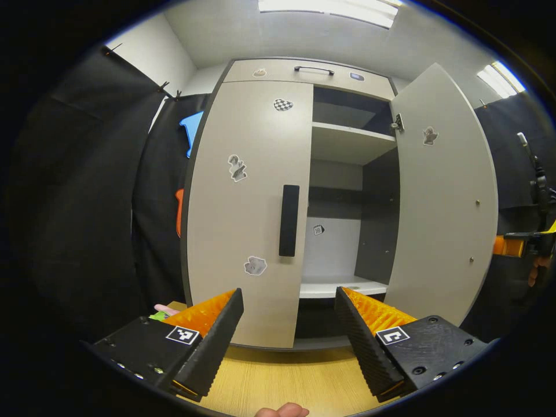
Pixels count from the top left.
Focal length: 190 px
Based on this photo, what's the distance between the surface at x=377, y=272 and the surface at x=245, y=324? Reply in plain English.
40.6 cm
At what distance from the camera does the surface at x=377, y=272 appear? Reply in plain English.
46.7 cm from the camera.
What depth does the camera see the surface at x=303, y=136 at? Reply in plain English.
That's 35.4 cm.
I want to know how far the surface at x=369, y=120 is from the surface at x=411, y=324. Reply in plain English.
Looks like 66.8 cm.
